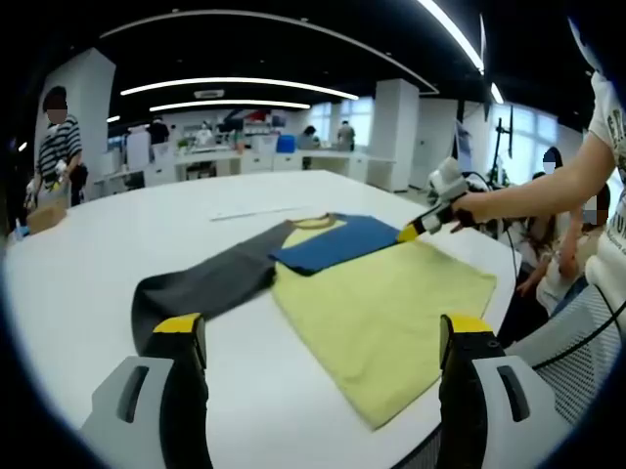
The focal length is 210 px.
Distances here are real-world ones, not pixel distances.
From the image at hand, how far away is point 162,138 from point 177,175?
209.5 cm

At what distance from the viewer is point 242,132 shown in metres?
5.119

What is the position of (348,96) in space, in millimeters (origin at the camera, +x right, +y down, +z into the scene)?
(752, -3712, 4890)

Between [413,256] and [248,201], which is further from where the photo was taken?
[248,201]

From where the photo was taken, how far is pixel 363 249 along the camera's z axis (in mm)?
393

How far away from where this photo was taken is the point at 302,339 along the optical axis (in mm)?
207

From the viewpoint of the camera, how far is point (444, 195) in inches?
13.90

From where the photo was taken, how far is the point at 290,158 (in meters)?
2.490

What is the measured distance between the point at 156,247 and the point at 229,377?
0.329 m

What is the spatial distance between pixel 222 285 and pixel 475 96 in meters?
5.564

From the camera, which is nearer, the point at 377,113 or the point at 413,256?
the point at 413,256

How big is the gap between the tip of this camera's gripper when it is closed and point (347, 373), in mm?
106

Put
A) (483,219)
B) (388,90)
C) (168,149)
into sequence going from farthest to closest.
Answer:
(388,90) → (168,149) → (483,219)

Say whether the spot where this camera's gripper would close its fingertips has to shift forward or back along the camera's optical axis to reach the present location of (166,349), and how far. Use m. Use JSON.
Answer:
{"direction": "back", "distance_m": 0.065}

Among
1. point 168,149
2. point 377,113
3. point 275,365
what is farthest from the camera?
point 377,113

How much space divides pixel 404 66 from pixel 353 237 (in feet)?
13.663

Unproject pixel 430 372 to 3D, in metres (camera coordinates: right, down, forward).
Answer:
(0.118, 0.154, 0.160)

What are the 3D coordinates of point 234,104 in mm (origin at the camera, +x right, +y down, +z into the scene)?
(-2618, -3761, 4991)

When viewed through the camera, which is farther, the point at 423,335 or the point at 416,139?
the point at 416,139

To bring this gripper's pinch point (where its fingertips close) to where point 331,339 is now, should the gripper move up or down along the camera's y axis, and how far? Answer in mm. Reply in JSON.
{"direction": "down", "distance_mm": 72}

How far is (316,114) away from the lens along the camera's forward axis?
227.68 inches

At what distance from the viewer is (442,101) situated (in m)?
3.662

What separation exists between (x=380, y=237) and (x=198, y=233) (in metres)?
0.410

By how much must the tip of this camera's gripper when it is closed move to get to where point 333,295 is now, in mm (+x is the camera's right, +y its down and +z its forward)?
(18, 41, 153)

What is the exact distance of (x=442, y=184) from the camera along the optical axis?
13.94 inches

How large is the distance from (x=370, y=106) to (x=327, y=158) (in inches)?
102.60

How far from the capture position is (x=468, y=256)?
0.401 m
